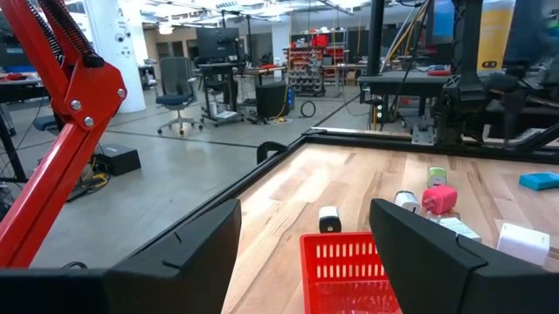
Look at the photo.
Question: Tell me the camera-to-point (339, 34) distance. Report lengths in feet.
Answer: 15.5

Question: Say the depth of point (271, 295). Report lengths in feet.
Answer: 1.0

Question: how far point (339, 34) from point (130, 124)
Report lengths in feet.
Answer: 12.5

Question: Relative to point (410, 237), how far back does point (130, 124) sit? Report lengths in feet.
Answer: 15.3

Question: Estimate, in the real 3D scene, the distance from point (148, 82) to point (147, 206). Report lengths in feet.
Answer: 13.2

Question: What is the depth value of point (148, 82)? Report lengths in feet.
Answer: 17.7

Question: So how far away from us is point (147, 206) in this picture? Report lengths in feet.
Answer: 7.1

